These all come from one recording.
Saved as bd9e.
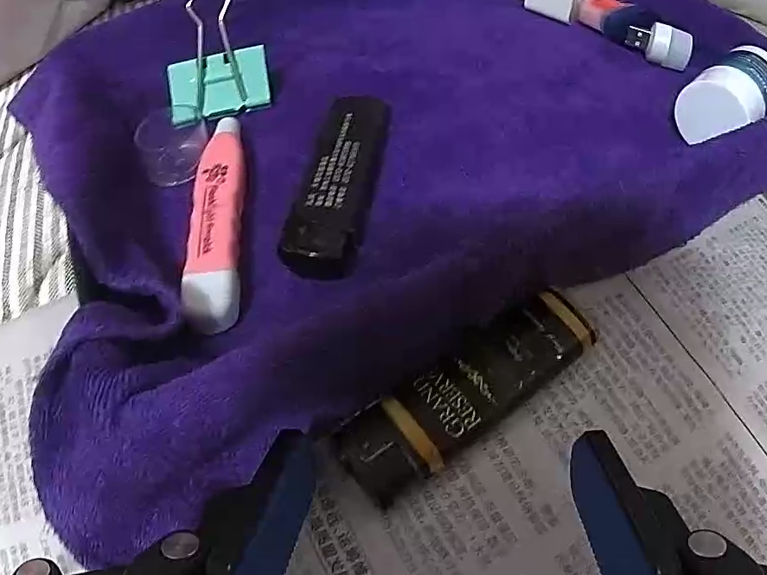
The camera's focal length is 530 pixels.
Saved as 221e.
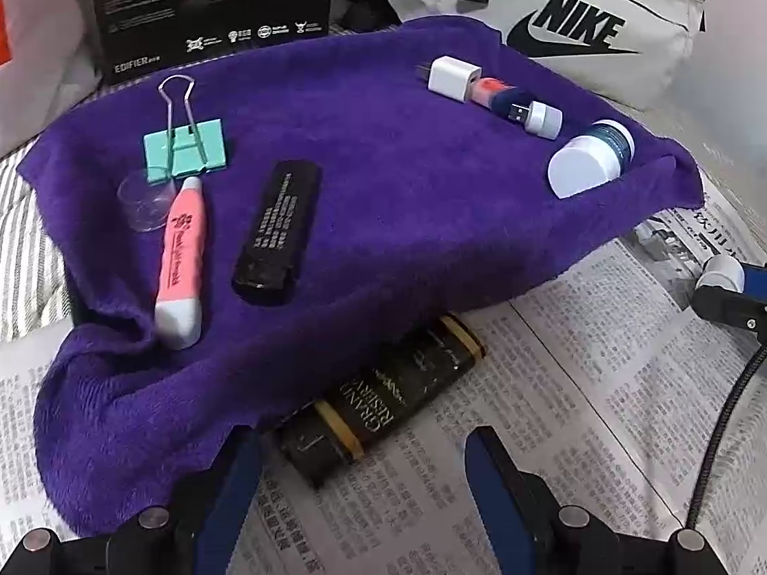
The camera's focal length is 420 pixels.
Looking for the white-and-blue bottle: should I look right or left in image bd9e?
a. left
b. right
b

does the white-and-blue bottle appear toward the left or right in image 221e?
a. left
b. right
b

